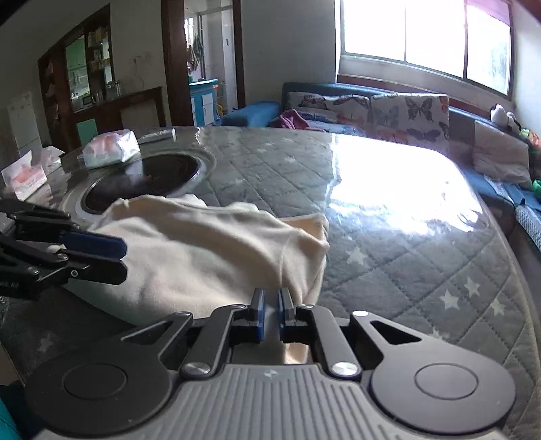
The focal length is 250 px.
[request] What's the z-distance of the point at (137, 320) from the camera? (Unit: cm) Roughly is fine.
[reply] 16 centimetres.
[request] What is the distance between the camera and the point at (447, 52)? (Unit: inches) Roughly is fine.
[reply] 63 inches.
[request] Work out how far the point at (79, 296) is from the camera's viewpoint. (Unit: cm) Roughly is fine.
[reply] 19 centimetres.
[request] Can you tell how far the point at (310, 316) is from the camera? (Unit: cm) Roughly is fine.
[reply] 10 centimetres.
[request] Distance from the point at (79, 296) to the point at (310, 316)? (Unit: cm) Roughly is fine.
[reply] 23 centimetres.
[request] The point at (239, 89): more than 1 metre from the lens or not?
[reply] Yep.
